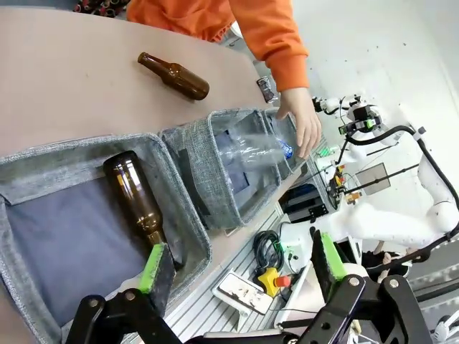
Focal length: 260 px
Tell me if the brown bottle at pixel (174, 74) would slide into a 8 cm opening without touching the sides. yes
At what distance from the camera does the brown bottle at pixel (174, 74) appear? 536 mm
